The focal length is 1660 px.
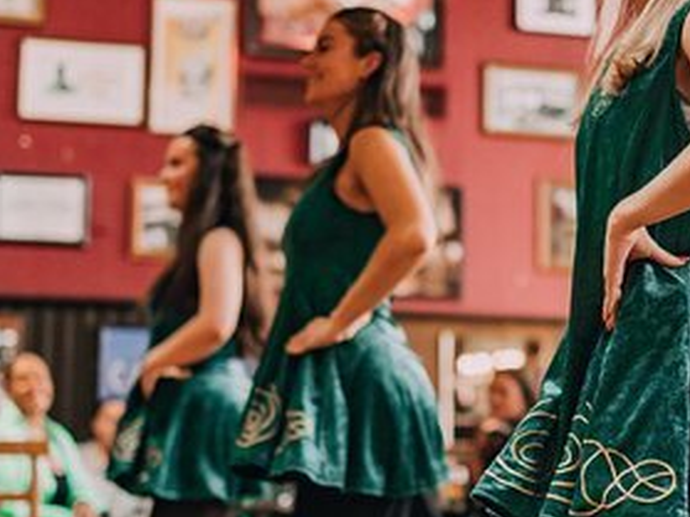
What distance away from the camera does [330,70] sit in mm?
2754

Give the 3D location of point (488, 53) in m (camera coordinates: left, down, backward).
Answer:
(-0.70, -1.00, -8.06)

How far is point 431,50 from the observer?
26.1ft

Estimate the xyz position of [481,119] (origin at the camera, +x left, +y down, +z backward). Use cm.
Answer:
(-66, -67, -799)

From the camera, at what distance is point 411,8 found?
8.02 metres

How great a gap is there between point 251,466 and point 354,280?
338mm

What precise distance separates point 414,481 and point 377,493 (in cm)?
7

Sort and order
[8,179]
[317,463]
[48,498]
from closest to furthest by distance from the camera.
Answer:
1. [317,463]
2. [48,498]
3. [8,179]

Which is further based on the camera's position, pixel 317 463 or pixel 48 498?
pixel 48 498

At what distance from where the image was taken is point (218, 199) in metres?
3.41

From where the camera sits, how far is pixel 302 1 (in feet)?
26.0

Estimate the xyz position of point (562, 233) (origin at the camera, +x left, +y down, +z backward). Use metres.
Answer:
(-1.05, -0.12, -7.91)

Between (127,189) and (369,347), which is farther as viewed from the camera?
(127,189)

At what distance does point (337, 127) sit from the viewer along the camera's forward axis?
2.79 m

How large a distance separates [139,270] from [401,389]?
5.14 m

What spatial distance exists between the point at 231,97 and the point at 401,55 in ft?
16.8

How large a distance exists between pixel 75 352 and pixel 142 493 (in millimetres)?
4326

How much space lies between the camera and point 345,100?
277 centimetres

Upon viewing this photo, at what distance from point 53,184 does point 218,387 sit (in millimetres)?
4490

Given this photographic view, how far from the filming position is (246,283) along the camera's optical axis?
3394mm

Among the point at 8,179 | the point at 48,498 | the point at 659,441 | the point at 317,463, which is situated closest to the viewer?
the point at 659,441

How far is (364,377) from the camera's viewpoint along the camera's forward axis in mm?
2632

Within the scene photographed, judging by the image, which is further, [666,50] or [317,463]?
[317,463]
